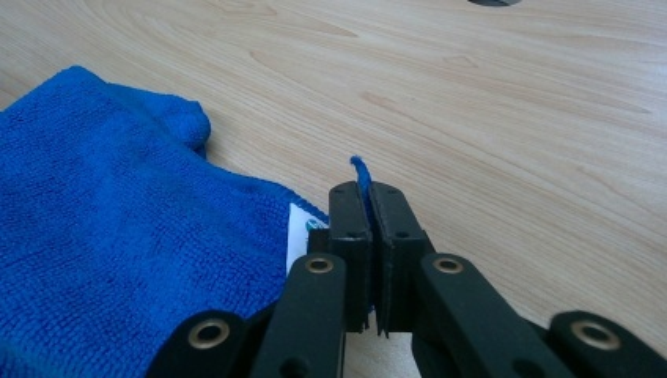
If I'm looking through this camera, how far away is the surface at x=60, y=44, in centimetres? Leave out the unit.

26.1

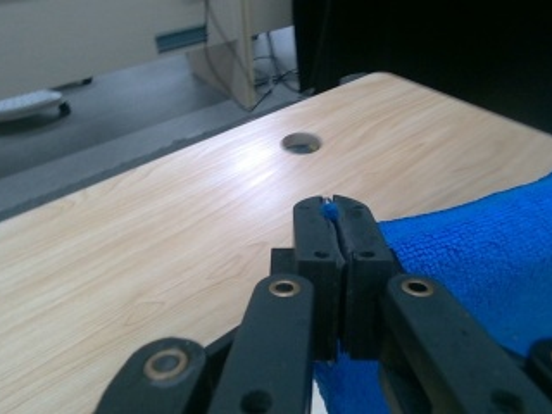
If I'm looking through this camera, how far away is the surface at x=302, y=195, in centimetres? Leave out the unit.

38.6

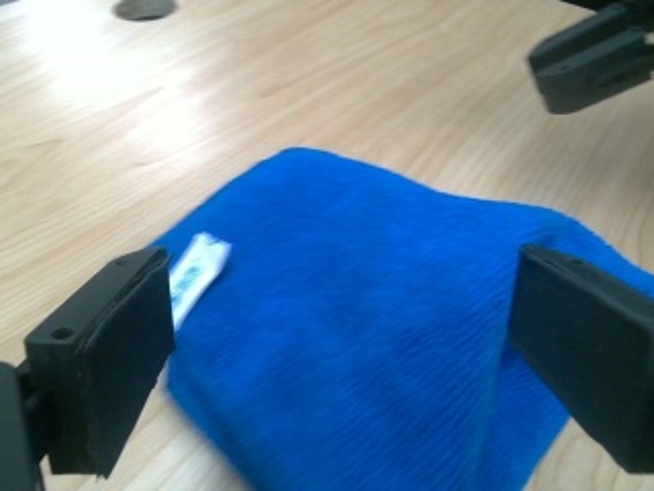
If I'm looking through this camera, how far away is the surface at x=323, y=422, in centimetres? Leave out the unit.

12.3

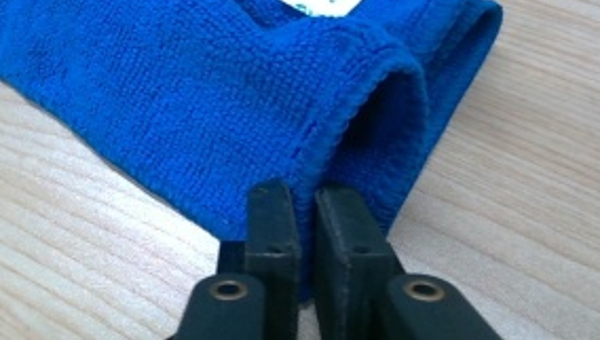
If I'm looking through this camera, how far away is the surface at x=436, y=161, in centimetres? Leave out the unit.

12.6

